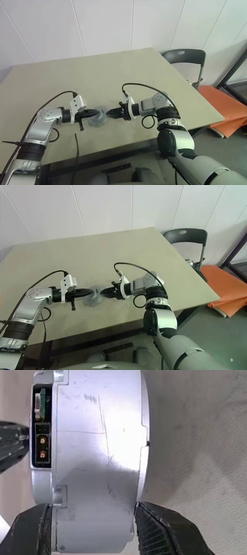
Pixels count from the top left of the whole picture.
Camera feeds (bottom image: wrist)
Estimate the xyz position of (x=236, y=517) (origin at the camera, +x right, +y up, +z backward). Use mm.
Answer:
(40, -20, -130)

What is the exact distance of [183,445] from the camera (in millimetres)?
146

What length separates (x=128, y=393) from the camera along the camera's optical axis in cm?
10.3

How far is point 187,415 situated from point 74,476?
6.3 cm

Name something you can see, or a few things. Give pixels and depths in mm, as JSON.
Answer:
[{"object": "motor housing", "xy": [100, 472], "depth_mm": 99}]

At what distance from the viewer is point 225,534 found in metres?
0.134

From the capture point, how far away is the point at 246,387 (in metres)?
0.123

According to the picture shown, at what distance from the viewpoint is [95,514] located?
104 millimetres

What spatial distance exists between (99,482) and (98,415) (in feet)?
0.064

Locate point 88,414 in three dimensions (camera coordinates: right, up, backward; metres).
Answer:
(-0.010, 0.014, -0.096)

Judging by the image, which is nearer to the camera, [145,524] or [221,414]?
[145,524]

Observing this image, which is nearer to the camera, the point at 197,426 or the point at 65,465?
the point at 65,465

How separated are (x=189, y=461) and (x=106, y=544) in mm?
53

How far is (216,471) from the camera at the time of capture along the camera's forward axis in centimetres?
13.4

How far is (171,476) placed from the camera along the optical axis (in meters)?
0.153

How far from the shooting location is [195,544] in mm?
76
